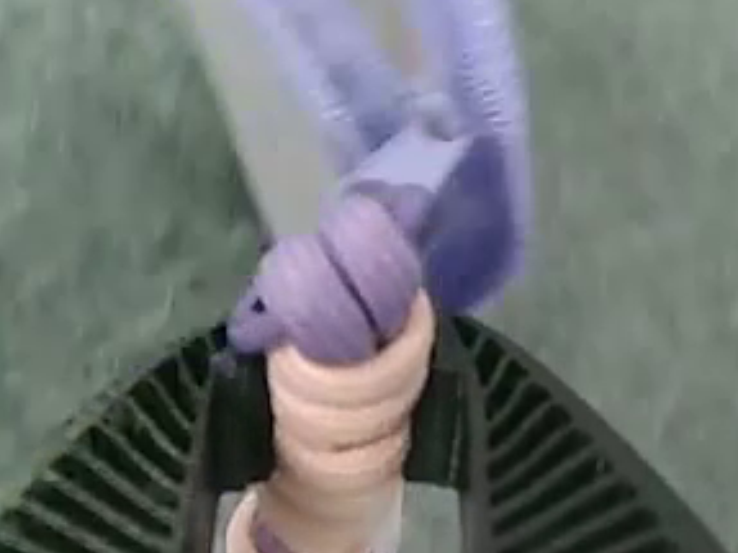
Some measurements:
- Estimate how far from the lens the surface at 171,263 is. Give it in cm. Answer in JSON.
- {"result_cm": 33.3}
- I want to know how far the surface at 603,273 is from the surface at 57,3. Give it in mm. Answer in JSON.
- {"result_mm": 184}
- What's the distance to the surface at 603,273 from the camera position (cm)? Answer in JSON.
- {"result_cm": 34.6}
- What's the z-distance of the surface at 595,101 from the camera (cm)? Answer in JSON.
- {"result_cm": 36.1}
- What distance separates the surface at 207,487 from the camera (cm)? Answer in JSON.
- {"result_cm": 11.1}
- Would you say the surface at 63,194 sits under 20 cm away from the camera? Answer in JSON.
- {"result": false}
